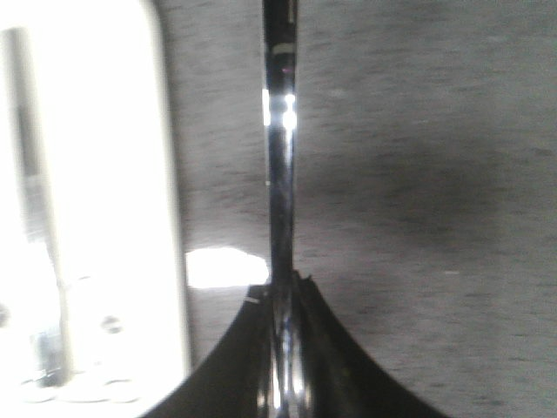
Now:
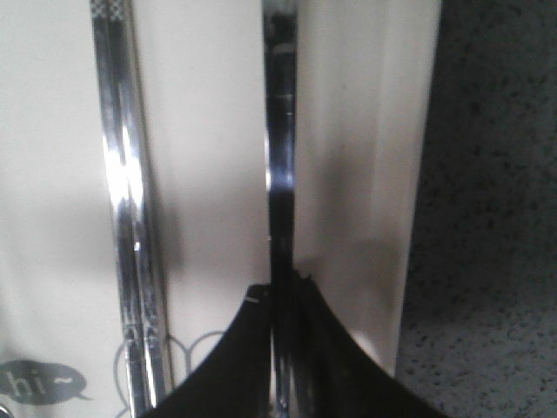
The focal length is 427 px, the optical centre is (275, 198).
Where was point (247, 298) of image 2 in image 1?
on the gripper
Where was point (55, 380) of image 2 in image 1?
out of view
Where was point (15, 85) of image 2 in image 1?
out of view
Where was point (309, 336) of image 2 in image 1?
on the gripper
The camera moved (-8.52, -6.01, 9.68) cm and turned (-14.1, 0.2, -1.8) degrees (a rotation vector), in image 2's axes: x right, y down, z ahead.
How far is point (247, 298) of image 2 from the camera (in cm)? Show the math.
Match in image 1: it moves with the camera, so can't triangulate
Depth by eye ≈ 10.3 cm
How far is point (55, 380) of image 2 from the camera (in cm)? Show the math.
Match in image 1: out of view, so can't triangulate
Depth by eye ≈ 14.2 cm
